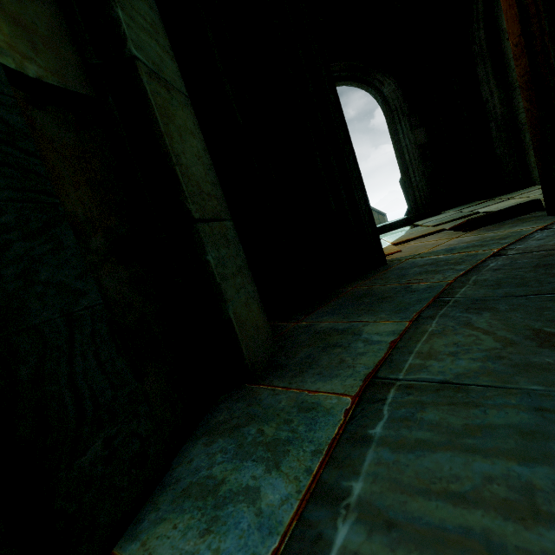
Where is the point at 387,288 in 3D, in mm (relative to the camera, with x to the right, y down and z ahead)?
(941, 93, 2381)

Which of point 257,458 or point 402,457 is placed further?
point 257,458

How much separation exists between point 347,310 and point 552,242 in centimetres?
163

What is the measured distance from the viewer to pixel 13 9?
1.00 meters

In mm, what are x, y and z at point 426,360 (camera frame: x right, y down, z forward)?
(630, 351, 1175)

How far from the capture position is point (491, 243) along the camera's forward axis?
268 cm

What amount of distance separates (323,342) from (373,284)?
1.16 meters

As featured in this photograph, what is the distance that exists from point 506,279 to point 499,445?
1.38m

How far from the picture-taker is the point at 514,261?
1.98 meters

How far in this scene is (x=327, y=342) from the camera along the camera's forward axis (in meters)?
1.69

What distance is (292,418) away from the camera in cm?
110

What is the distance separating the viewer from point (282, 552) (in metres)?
0.64

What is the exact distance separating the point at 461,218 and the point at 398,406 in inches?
201

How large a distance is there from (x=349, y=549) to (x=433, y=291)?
170cm

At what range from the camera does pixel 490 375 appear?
3.15 feet

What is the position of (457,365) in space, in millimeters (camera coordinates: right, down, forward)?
(696, 340, 1073)

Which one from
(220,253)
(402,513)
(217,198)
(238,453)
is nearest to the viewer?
(402,513)

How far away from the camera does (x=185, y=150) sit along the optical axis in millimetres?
1514

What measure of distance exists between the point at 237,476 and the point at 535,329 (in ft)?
4.21

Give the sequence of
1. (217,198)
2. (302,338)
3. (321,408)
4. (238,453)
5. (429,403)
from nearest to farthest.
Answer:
1. (429,403)
2. (238,453)
3. (321,408)
4. (217,198)
5. (302,338)

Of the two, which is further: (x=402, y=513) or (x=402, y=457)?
(x=402, y=457)

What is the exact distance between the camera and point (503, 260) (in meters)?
2.08

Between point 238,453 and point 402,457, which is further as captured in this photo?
point 238,453
